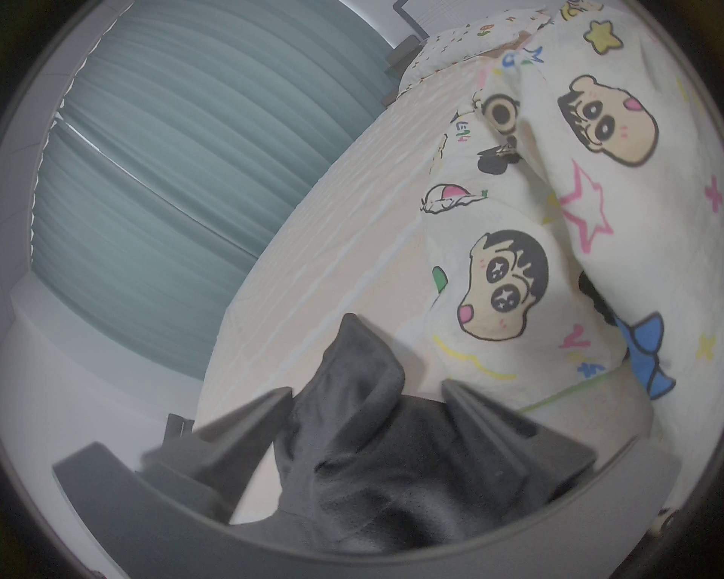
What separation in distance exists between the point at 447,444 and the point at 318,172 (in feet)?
4.415

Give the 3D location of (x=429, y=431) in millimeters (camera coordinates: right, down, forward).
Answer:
(31, 65, 75)

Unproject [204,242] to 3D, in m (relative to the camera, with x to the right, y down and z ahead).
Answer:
(-1.050, -0.321, 1.070)

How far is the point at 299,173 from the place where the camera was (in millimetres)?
1068

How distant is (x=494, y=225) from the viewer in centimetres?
7.0

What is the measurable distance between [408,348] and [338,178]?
560mm

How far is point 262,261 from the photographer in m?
0.786

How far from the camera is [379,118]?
695 mm

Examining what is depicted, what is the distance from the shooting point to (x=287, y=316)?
268 millimetres

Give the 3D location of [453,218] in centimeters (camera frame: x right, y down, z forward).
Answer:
(5.0, -3.8, 9.6)

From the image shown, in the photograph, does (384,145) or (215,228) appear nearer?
(384,145)

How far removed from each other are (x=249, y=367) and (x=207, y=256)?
1261 mm

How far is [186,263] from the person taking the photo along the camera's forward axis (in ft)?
3.565

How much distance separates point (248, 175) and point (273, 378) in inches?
48.89

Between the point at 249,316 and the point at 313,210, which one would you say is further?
the point at 313,210

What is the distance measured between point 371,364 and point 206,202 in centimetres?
141.3

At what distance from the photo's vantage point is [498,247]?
0.068 m

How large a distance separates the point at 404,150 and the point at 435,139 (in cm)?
7.3

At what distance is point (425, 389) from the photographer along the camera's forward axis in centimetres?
9.4

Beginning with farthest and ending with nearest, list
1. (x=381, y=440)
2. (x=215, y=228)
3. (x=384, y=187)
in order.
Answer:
(x=215, y=228) > (x=384, y=187) > (x=381, y=440)

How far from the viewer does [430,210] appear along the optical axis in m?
0.118

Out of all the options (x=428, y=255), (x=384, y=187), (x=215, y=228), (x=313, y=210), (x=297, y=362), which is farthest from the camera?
(x=215, y=228)

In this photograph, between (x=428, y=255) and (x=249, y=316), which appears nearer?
(x=428, y=255)
